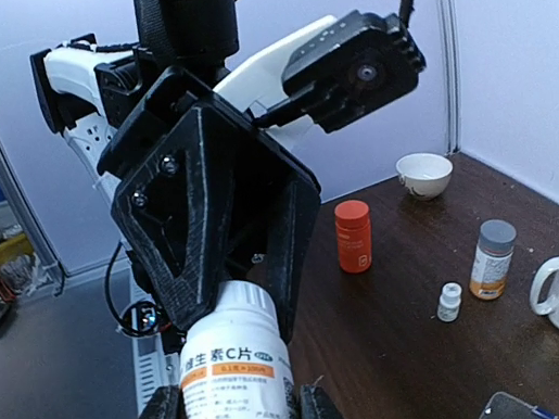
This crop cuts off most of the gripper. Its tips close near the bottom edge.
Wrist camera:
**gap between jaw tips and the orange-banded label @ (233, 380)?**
About 0.016 m straight-line.

